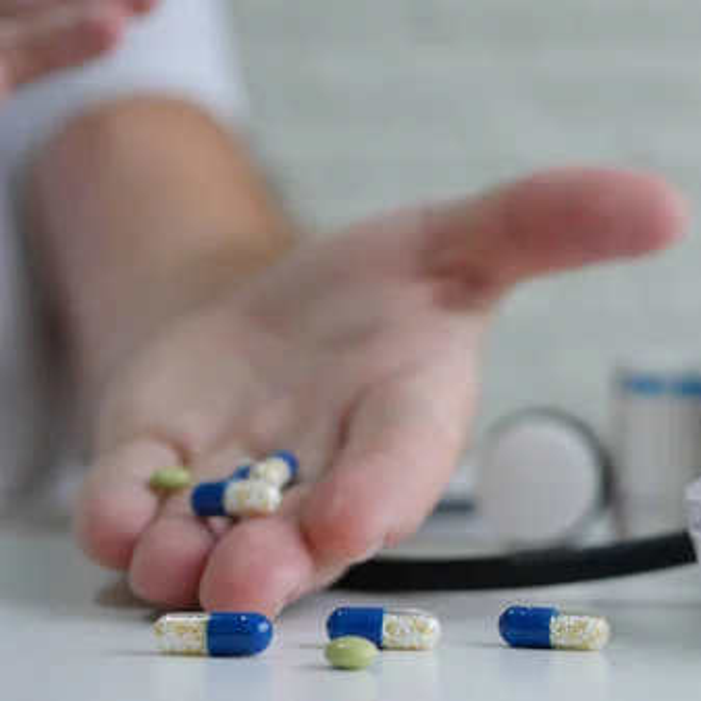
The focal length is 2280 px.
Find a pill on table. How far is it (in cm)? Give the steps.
Location: (213, 635)
Endpoints: (157, 635), (271, 635)
Size in pixels = 271 - 157 = 114 px
True size ~ 2.0 cm
Depth = focal length * true size / size in pixels = 2280 * 2.0 / 114 = 40.0 cm
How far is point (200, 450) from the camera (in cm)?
49.0
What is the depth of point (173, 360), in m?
0.513
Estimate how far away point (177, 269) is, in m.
0.596
